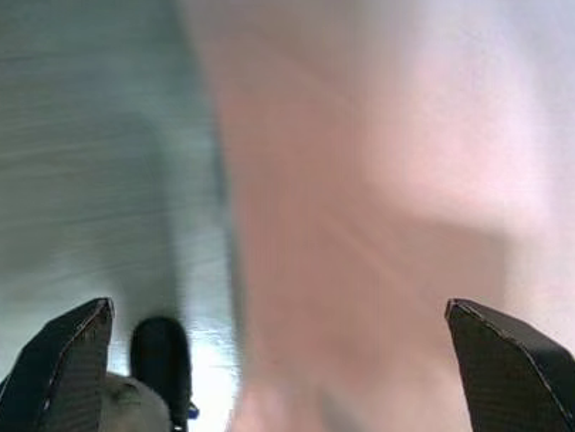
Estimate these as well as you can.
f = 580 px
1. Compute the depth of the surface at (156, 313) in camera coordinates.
approx. 583 mm
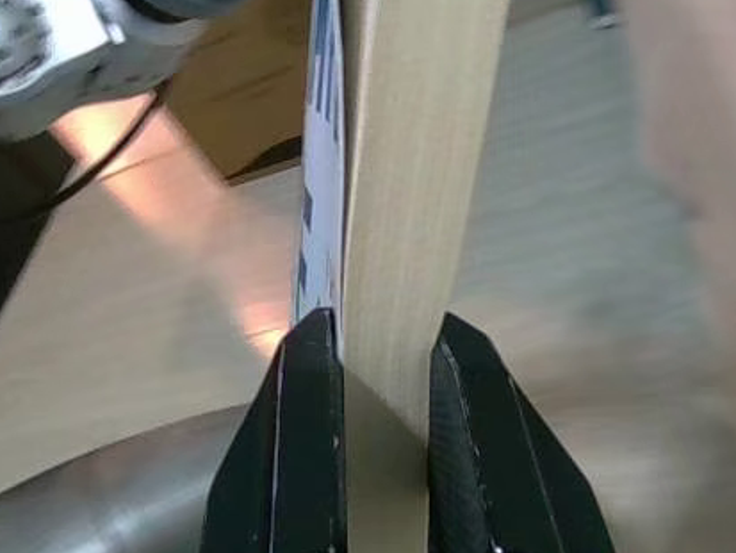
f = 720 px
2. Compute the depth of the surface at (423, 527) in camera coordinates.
approx. 96 mm
